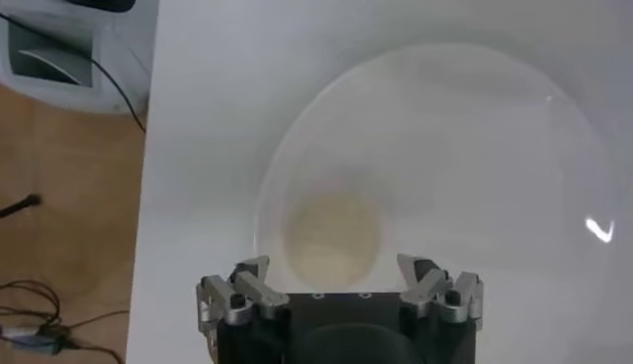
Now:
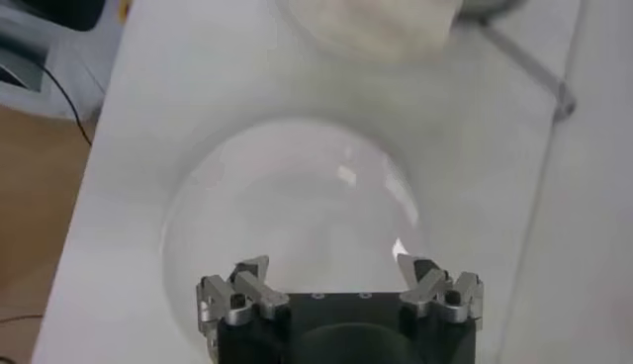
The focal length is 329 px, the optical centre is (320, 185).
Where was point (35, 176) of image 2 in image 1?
[103, 176]
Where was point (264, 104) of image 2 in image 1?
[366, 33]
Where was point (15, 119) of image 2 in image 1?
[76, 120]
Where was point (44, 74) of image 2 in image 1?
[93, 67]
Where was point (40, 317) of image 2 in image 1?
[130, 311]
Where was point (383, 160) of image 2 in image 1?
[544, 94]
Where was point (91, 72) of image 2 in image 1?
[137, 57]
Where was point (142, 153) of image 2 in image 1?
[213, 125]
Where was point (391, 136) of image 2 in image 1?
[550, 58]
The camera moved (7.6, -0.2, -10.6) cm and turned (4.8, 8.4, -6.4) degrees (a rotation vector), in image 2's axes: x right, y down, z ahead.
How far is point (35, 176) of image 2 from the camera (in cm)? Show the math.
In image 1: (103, 176)
Lens distortion: small
With the camera's turn undone = (103, 176) rotated by (-4.8, -8.4, 6.4) degrees = (28, 174)
Parallax in x = 28 - 35 = -7 px, too small to triangulate
Estimated depth ≈ 95.0 cm
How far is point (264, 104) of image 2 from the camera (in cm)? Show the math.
In image 1: (366, 33)
Lens distortion: small
With the camera's turn undone = (366, 33) rotated by (-4.8, -8.4, 6.4) degrees = (331, 70)
Parallax in x = 331 - 264 = 67 px
Pixels from centre = 331 - 320 = 11 px
Depth = (focal length * move right - pixels from centre * move ahead) / parallax = (329 * 7.6 - 11 * (-10.6)) / 67 = (2500.4 - (-116.6)) / 67 = 2617 / 67 = 39.1 cm
